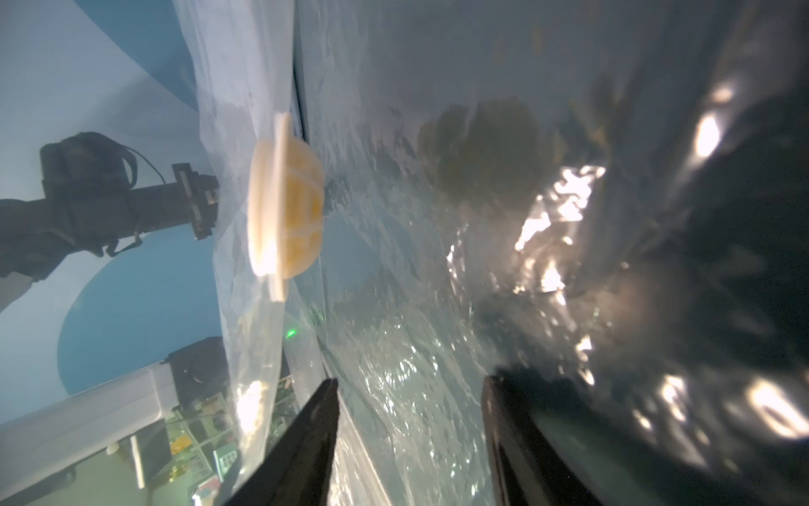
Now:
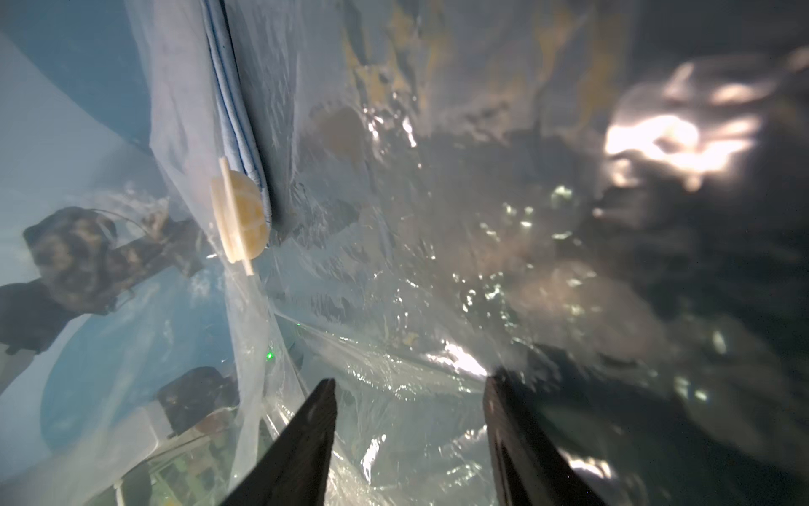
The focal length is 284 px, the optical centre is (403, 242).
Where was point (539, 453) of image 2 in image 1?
on the gripper
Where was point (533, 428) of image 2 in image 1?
on the gripper
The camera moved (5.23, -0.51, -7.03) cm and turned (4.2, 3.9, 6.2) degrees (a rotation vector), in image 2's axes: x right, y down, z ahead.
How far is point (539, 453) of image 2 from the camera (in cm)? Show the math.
Match in image 1: it moves with the camera, so can't triangulate
Depth by eye ~ 6.4 cm
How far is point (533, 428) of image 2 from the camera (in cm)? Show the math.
Match in image 1: it moves with the camera, so can't triangulate
Depth by eye ~ 7.1 cm
